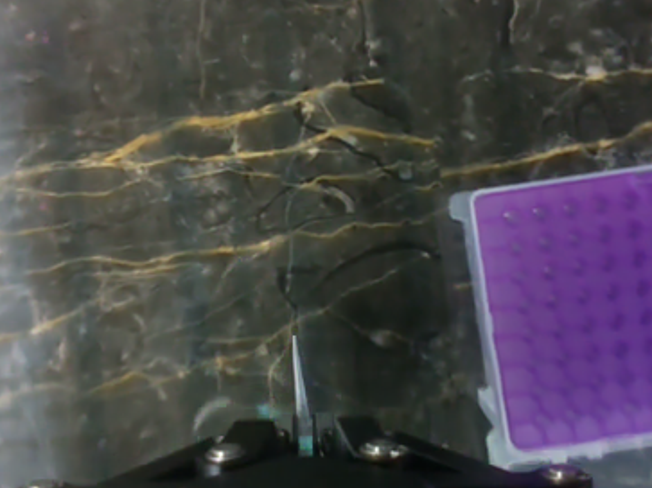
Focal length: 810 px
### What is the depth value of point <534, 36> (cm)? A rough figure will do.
29 cm

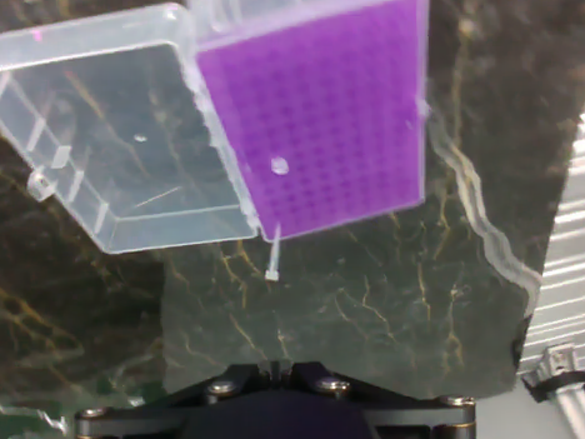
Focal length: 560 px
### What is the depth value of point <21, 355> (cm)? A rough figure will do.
42 cm

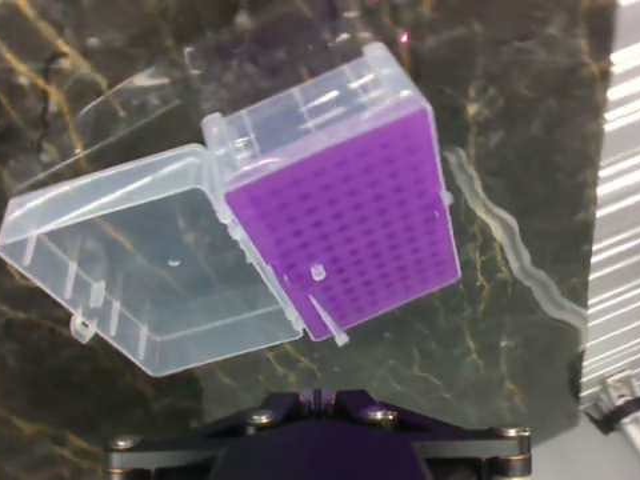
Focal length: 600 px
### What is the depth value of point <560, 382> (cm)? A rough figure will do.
59 cm

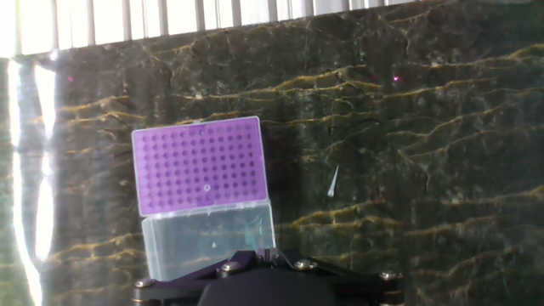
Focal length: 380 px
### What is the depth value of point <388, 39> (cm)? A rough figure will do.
42 cm

